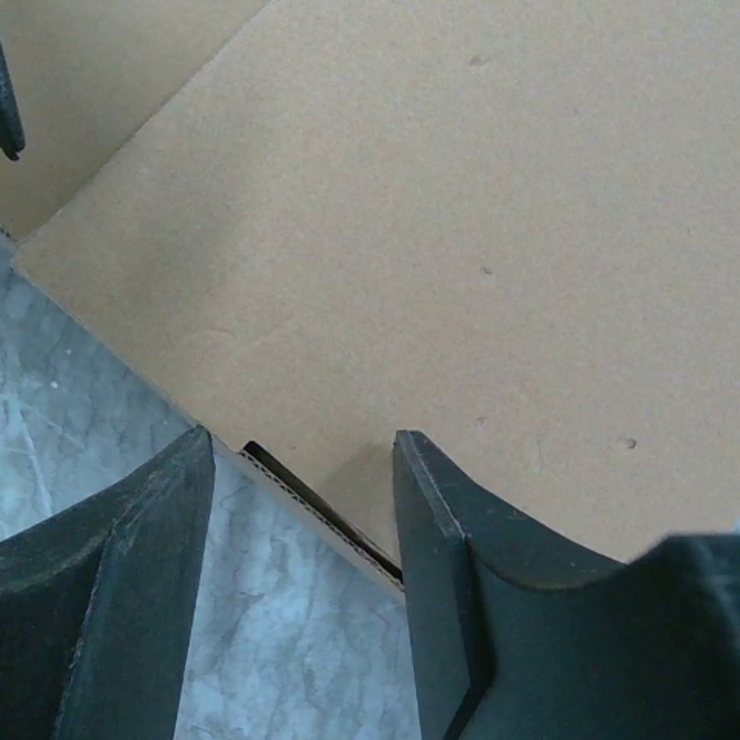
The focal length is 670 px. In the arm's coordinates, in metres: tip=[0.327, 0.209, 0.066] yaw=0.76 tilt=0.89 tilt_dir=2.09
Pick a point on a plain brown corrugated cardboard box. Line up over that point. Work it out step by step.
Plain brown corrugated cardboard box: at (523, 227)
Going straight down, the gripper lands at: (303, 450)
Error right in the image ≈ 0.052 m
Error up in the image ≈ 0.052 m
Image right, in the arm's axes = (cos(yaw), sin(yaw)) = (cos(0.76), sin(0.76)) = (0.725, 0.689)
Image up, in the arm's axes = (-sin(yaw), cos(yaw)) = (-0.689, 0.725)
Move = error right × image right + error up × image up = 0.052 × (0.725, 0.689) + 0.052 × (-0.689, 0.725) = (0.002, 0.074) m
New position = tip + move = (0.327, 0.209) + (0.002, 0.074) = (0.329, 0.283) m
Distance to move = √(0.002² + 0.074²) = 0.074 m
Already lined up (within 0.02 m)? 0.074 ≥ 0.02, so no
